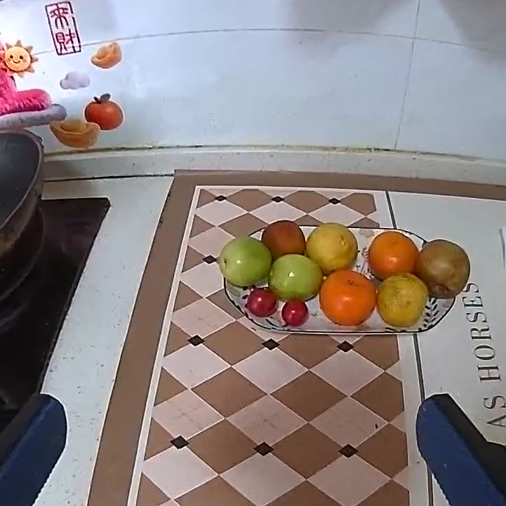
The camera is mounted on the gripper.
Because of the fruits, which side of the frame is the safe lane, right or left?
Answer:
Left.
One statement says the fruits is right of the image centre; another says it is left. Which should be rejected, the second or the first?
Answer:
The second.
